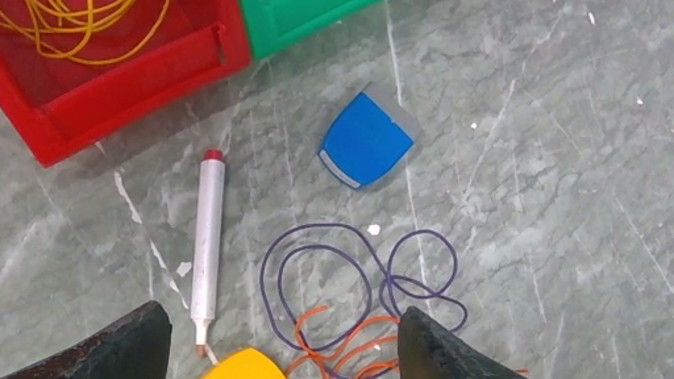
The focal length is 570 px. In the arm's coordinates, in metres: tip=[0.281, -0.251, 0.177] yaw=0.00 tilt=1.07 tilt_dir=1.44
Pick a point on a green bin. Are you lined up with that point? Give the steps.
Green bin: pixel (288, 3)
Spot straight below the gripper: (219, 327)
Error right in the picture ≈ 0.023 m
Error up in the picture ≈ 0.165 m
Picture right, in the arm's axes = (cos(yaw), sin(yaw)) = (cos(0.00), sin(0.00)) = (1.000, 0.000)
Picture up, in the arm's axes = (-sin(yaw), cos(yaw)) = (0.000, 1.000)
Move = error right × picture right + error up × picture up = 0.023 × (1.000, 0.000) + 0.165 × (0.000, 1.000) = (0.023, 0.165) m
New position = tip + move = (0.281, -0.251) + (0.023, 0.165) = (0.304, -0.086) m
Distance to move = √(0.023² + 0.165²) = 0.167 m
Lined up (within 0.02 m)? 0.167 ≥ 0.02, so no
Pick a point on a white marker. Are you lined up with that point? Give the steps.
White marker: pixel (211, 174)
Spot straight below the gripper: (219, 327)
Error right in the picture ≈ -0.009 m
Error up in the picture ≈ 0.082 m
Picture right, in the arm's axes = (cos(yaw), sin(yaw)) = (cos(0.00), sin(0.00)) = (1.000, 0.000)
Picture up, in the arm's axes = (-sin(yaw), cos(yaw)) = (0.000, 1.000)
Move = error right × picture right + error up × picture up = -0.009 × (1.000, 0.000) + 0.082 × (0.000, 1.000) = (-0.009, 0.082) m
New position = tip + move = (0.281, -0.251) + (-0.009, 0.082) = (0.272, -0.169) m
Distance to move = √((-0.009)² + 0.082²) = 0.082 m
Lined up (within 0.02 m)? 0.082 ≥ 0.02, so no
